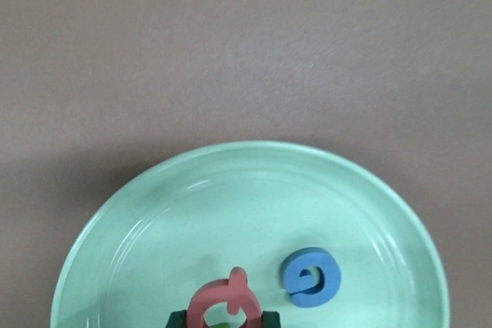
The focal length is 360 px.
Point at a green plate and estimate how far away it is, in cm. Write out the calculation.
Location: (218, 208)
Endpoints: (72, 248), (445, 278)
Apparent size = sqrt((445 - 72)^2 + (278 - 248)^2) = 374 px
Actual size ≈ 17.7 cm
Distance = focal length * actual size / apparent size = 360 * 17.7 / 374 = 17.0 cm
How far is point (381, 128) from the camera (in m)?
0.187
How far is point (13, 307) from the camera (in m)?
0.192
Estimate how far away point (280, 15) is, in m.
0.173
